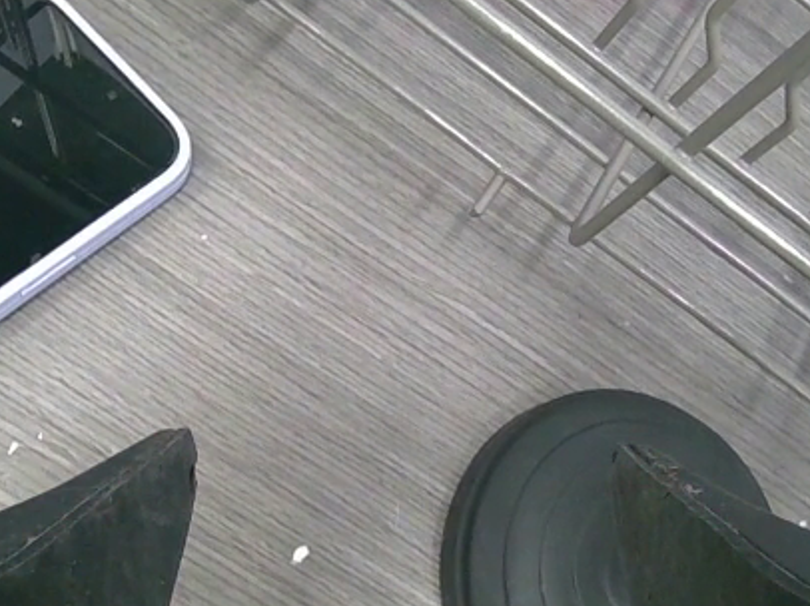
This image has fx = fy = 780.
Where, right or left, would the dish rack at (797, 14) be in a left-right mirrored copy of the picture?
left

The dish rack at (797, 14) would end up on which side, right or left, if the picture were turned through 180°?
left

